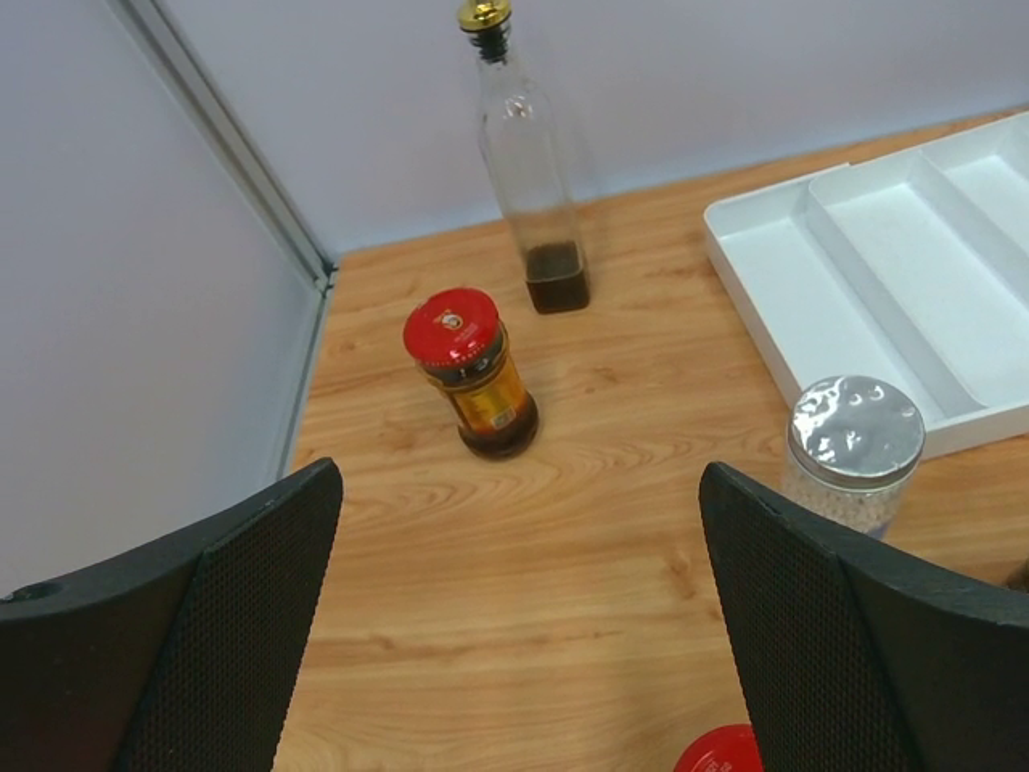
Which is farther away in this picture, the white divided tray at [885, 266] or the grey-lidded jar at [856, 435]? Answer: white divided tray
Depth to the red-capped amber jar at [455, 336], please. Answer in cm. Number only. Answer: 40.9
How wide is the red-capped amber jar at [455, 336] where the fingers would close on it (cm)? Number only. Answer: 5.3
